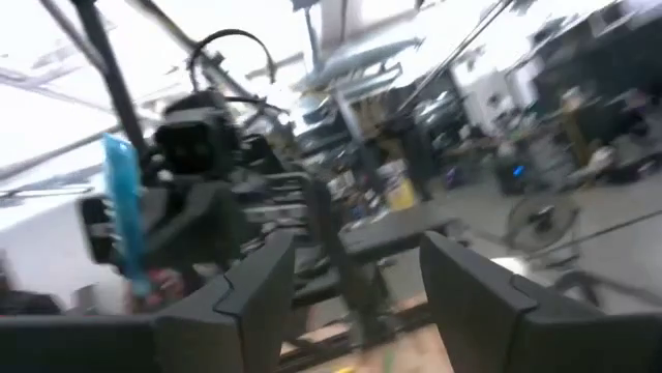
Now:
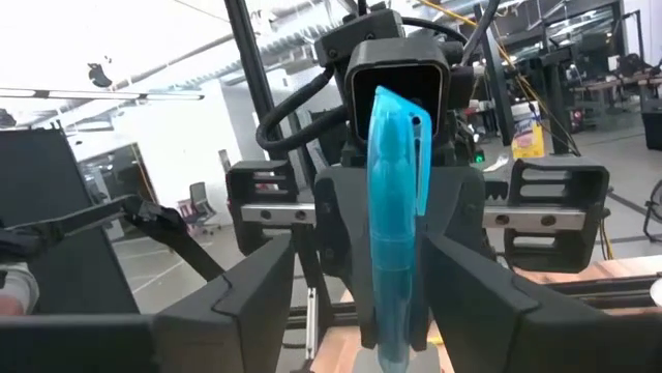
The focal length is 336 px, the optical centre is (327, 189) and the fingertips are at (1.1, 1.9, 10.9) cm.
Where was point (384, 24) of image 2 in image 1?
[202, 101]
